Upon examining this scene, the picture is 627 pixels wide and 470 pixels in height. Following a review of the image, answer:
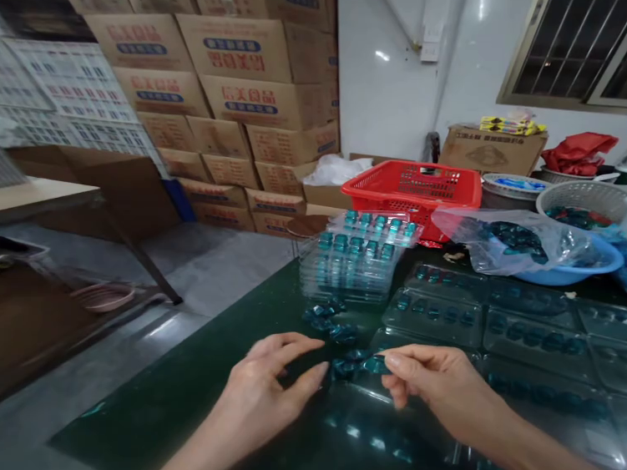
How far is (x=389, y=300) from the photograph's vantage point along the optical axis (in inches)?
17.21

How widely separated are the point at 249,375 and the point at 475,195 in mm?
617

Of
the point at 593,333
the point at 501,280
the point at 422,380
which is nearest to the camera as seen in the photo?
the point at 422,380

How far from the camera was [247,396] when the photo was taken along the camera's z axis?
8.25 inches

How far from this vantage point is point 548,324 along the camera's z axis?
0.339m

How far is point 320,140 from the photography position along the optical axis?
1.566m

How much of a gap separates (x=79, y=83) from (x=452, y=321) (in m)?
2.567

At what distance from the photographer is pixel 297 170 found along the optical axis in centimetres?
159.8

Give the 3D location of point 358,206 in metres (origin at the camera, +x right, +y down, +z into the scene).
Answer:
(0.116, -0.099, 0.673)

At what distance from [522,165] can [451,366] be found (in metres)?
1.219

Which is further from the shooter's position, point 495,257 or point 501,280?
point 501,280

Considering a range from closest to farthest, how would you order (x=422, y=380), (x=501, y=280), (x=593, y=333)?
(x=422, y=380), (x=593, y=333), (x=501, y=280)

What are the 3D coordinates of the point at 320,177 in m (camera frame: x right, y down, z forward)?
(0.053, -0.399, 1.460)

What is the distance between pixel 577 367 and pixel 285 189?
1.697 meters

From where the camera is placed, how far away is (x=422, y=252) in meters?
0.579

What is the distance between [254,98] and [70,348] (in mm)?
1652

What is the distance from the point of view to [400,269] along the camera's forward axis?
20.63 inches

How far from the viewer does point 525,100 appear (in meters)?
1.387

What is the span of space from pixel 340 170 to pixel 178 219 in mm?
1335

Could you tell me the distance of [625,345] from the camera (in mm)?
280

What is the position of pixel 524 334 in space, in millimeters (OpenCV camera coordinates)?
(325, 209, 330)
